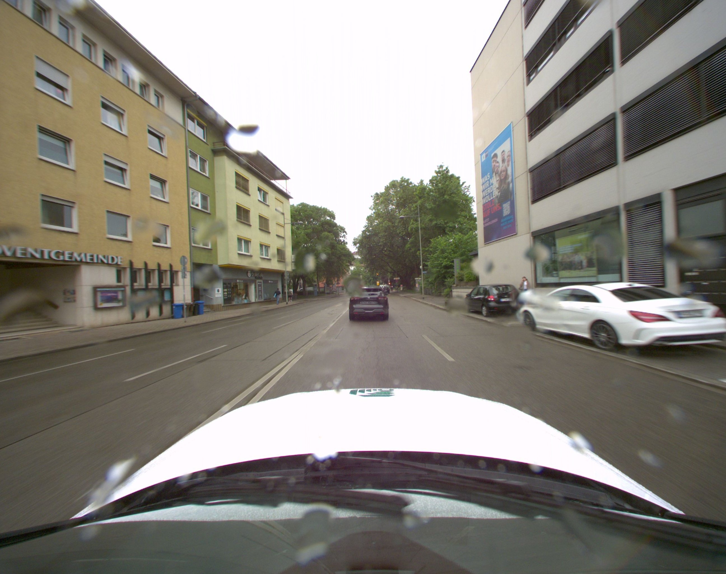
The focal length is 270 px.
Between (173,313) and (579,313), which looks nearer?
(579,313)

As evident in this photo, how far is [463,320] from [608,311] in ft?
20.2

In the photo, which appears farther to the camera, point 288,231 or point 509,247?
point 288,231

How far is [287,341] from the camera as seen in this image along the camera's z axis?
298 inches

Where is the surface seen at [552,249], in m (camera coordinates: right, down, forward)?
(10.51, -2.00, 15.45)

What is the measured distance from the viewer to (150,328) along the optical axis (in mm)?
13218

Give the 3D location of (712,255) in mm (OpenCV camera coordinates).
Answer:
(9831, -840, 7760)

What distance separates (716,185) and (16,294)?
2839 cm

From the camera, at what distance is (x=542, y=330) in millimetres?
8161

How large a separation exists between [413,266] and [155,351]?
59.7 metres

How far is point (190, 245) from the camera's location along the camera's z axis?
19.4 meters

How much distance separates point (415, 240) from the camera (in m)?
44.6

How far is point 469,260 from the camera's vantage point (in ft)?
105

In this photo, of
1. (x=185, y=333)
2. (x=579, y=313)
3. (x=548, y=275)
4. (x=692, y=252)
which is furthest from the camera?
(x=548, y=275)

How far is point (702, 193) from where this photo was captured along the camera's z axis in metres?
7.84

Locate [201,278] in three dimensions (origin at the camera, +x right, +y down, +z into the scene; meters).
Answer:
(-13.28, -0.53, 21.70)

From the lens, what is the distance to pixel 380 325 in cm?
1080

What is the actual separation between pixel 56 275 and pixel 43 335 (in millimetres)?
3982

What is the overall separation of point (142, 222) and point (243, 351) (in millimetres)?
14742

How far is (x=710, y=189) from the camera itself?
302 inches

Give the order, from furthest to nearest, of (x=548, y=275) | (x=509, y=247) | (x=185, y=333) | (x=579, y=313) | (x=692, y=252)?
1. (x=509, y=247)
2. (x=548, y=275)
3. (x=185, y=333)
4. (x=692, y=252)
5. (x=579, y=313)

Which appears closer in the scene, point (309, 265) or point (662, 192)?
point (662, 192)

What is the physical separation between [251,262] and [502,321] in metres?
22.2
